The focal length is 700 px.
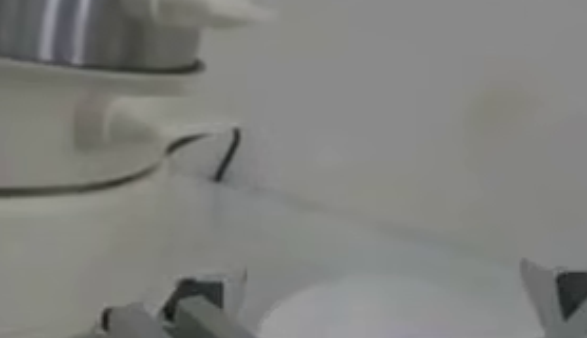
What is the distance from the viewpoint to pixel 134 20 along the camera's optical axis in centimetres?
32.2

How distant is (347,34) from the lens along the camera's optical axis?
0.684m

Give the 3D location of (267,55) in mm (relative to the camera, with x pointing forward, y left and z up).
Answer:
(704, 25, 114)

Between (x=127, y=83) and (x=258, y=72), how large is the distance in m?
0.389

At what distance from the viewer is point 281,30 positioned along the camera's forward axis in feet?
2.286

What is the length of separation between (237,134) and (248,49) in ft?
0.284

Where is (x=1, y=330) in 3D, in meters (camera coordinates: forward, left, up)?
(0.330, 0.129, -0.071)

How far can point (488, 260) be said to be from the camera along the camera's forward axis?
0.663m

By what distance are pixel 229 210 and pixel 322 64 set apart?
17.1 centimetres

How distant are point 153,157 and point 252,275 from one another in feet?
0.533

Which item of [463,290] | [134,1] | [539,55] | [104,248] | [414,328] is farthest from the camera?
[539,55]

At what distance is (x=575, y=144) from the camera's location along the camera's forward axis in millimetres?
658

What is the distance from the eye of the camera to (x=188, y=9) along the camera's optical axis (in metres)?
0.315

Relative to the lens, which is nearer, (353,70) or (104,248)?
(104,248)

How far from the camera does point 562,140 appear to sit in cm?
66.0

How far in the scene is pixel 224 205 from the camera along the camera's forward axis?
661mm

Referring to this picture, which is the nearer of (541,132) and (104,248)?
(104,248)
